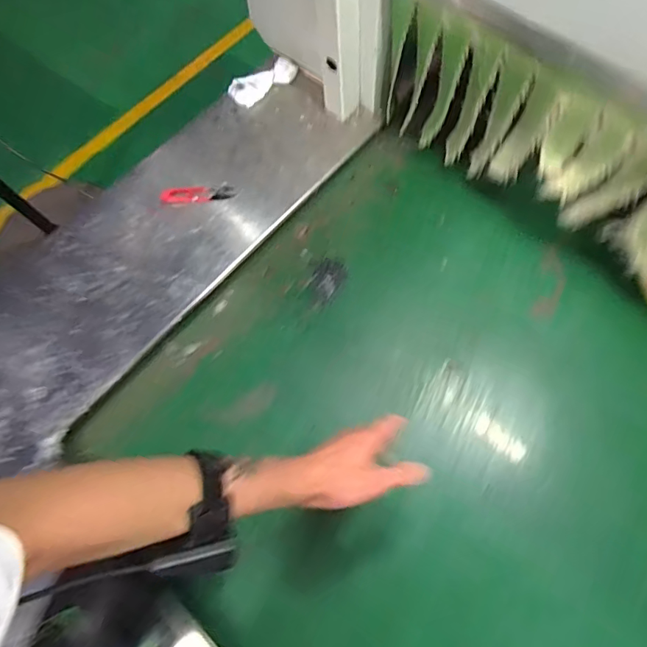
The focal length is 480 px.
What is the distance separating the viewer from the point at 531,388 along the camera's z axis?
60.9cm

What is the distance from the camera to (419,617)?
0.559 meters

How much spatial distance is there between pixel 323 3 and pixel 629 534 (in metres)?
0.714

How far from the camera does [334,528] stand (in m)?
0.579

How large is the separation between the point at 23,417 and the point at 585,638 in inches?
26.50

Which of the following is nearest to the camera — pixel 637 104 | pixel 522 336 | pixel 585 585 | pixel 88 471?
pixel 88 471

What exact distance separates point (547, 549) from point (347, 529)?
0.225m

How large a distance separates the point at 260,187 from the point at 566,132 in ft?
1.335

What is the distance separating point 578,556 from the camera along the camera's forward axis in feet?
1.809

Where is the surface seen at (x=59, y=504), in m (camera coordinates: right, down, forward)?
(-0.167, 0.112, 0.330)

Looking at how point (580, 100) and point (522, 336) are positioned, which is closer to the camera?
point (580, 100)

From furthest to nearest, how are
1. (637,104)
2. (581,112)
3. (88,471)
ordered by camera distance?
(581,112), (637,104), (88,471)

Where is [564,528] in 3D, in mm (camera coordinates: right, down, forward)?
(274, 227, 561)

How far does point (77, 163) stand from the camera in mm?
1431

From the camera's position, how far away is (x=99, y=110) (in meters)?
1.495

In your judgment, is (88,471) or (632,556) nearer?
(88,471)

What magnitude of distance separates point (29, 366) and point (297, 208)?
400mm

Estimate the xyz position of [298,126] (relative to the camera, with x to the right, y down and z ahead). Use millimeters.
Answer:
(-37, -310, 724)

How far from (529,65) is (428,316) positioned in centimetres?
32.5

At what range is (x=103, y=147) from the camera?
4.838 feet

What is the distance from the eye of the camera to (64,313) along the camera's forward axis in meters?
0.642

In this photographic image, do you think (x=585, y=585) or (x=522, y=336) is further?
(x=522, y=336)

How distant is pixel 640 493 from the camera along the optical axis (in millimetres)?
565
